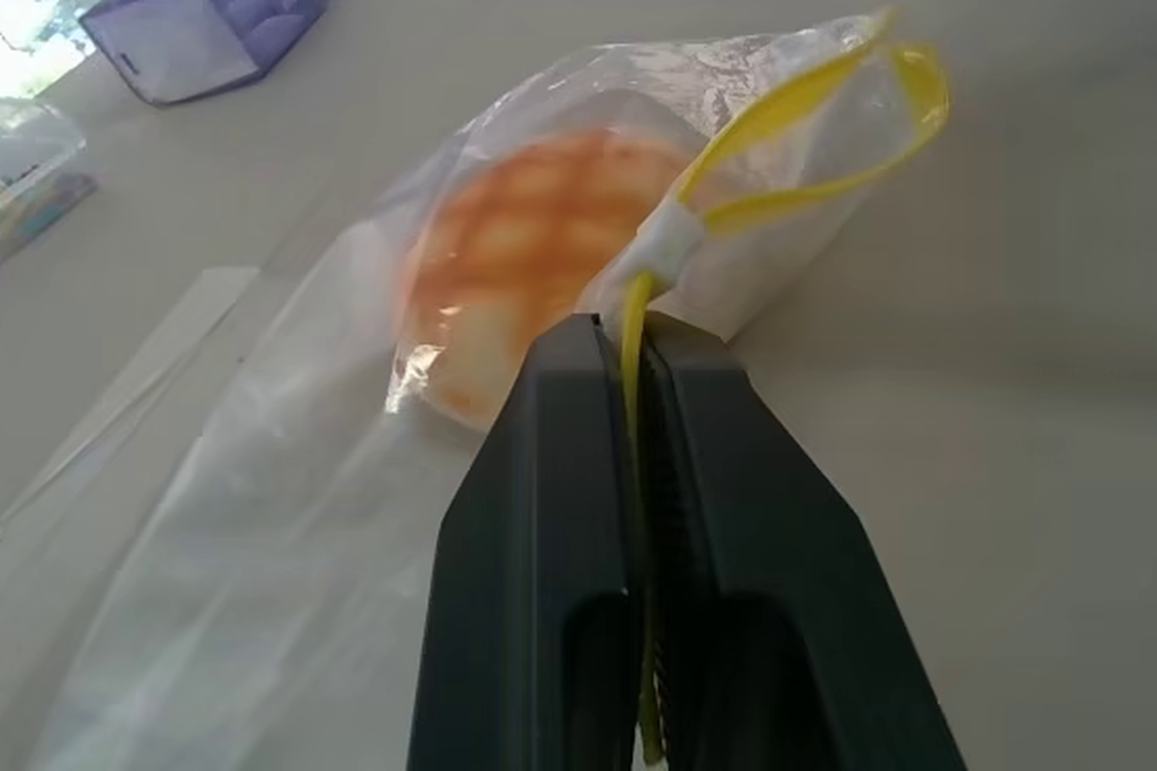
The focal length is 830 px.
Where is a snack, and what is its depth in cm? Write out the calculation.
Pixel: (539, 239)
Edge pixels: (410, 387), (605, 131)
Apparent size = √((605 - 410)² + (387 - 131)²) = 322 px
Actual size ≈ 7.9 cm
Distance from the camera = focal length × actual size / apparent size = 830 × 7.9 / 322 = 20.4 cm
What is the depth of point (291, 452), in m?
0.215
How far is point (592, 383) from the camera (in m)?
0.076
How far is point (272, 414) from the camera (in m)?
0.231
